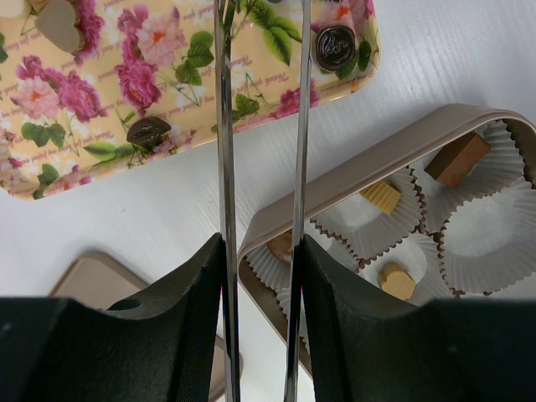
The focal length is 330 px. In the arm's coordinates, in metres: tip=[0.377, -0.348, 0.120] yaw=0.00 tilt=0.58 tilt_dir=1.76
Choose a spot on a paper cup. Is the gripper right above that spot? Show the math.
Paper cup: at (501, 167)
Where the gripper would land: (279, 186)
Offset right in the picture ~ 0.138 m
Offset up in the picture ~ 0.024 m
Picture right, in the arm's axes = (cos(yaw), sin(yaw)) = (cos(0.00), sin(0.00)) = (1.000, 0.000)
Picture up, in the arm's axes = (-sin(yaw), cos(yaw)) = (0.000, 1.000)
Move = offset right * picture right + offset up * picture up = 0.138 * (1.000, 0.000) + 0.024 * (0.000, 1.000) = (0.138, 0.024) m
Target = tip + move = (0.377, -0.348) + (0.138, 0.024) = (0.515, -0.324) m
Distance to move = sqrt(0.138**2 + 0.024**2) = 0.140 m
Lined up (within 0.02 m)? 0.140 >= 0.02, so no
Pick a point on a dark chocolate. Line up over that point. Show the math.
Dark chocolate: at (146, 133)
Where the gripper would land: (279, 186)
Offset right in the picture ~ -0.094 m
Offset up in the picture ~ 0.038 m
Picture right, in the arm's axes = (cos(yaw), sin(yaw)) = (cos(0.00), sin(0.00)) = (1.000, 0.000)
Picture up, in the arm's axes = (-sin(yaw), cos(yaw)) = (0.000, 1.000)
Move = offset right * picture right + offset up * picture up = -0.094 * (1.000, 0.000) + 0.038 * (0.000, 1.000) = (-0.094, 0.038) m
Target = tip + move = (0.377, -0.348) + (-0.094, 0.038) = (0.283, -0.310) m
Distance to move = sqrt((-0.094)**2 + 0.038**2) = 0.101 m
Lined up before moving (within 0.02 m)? 0.101 >= 0.02, so no
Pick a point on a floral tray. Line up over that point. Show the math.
Floral tray: at (69, 106)
Where the gripper would land: (279, 186)
Offset right in the picture ~ -0.155 m
Offset up in the picture ~ 0.056 m
Picture right, in the arm's axes = (cos(yaw), sin(yaw)) = (cos(0.00), sin(0.00)) = (1.000, 0.000)
Picture up, in the arm's axes = (-sin(yaw), cos(yaw)) = (0.000, 1.000)
Move = offset right * picture right + offset up * picture up = -0.155 * (1.000, 0.000) + 0.056 * (0.000, 1.000) = (-0.155, 0.056) m
Target = tip + move = (0.377, -0.348) + (-0.155, 0.056) = (0.222, -0.292) m
Distance to move = sqrt((-0.155)**2 + 0.056**2) = 0.165 m
Lined up before moving (within 0.02 m)? 0.165 >= 0.02, so no
